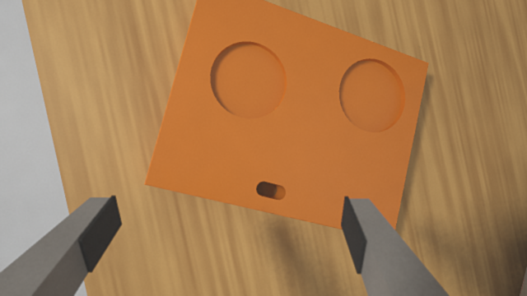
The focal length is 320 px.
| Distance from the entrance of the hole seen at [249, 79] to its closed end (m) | 0.004 meters |
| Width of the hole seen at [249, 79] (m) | 0.042 meters |
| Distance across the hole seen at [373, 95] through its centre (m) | 0.044 meters |
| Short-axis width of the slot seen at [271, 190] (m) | 0.008 meters |
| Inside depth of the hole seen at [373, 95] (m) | 0.004 meters |
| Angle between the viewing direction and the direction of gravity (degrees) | 14 degrees |
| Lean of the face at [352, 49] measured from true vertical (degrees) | 90 degrees |
